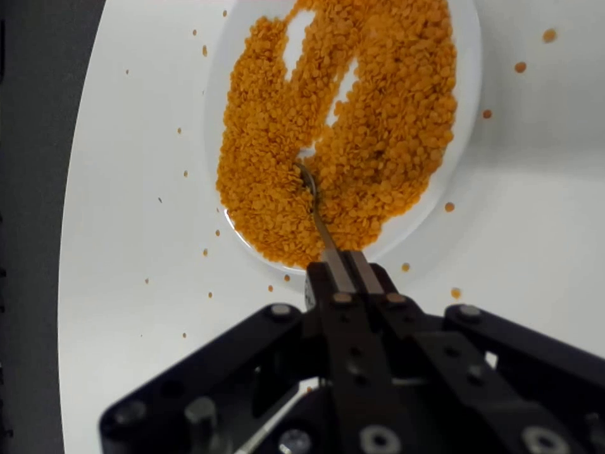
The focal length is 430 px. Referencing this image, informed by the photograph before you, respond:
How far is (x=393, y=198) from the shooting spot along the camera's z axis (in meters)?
0.22

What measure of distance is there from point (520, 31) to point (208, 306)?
26.2 centimetres

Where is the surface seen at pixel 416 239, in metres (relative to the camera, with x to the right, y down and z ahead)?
(0.055, 0.006, 0.221)

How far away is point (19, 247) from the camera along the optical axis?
313.7cm

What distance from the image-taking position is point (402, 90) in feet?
0.69

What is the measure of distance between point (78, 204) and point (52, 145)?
2514 millimetres

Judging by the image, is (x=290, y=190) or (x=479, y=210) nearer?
(x=479, y=210)

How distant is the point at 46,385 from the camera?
110.84 inches

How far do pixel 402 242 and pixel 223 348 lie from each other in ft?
0.47

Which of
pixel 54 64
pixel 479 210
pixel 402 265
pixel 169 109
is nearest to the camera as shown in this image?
pixel 479 210

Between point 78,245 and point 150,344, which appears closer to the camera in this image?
point 150,344

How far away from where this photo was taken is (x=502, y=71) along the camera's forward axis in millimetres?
194

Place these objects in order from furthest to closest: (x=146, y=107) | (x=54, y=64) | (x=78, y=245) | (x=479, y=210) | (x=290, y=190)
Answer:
(x=54, y=64) → (x=78, y=245) → (x=146, y=107) → (x=290, y=190) → (x=479, y=210)

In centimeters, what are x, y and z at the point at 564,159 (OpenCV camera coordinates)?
(10.1, -2.6, 18.0)

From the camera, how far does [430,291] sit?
8.55 inches

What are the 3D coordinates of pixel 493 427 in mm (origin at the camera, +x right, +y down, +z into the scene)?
(32, 33, 76)

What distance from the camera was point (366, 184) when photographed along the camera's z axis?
226 mm

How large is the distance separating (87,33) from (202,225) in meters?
2.40

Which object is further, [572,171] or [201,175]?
[201,175]

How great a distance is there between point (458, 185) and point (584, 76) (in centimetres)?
6.0

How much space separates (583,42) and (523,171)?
2.02 inches

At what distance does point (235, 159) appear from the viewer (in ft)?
0.95

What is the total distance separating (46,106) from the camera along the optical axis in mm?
2672
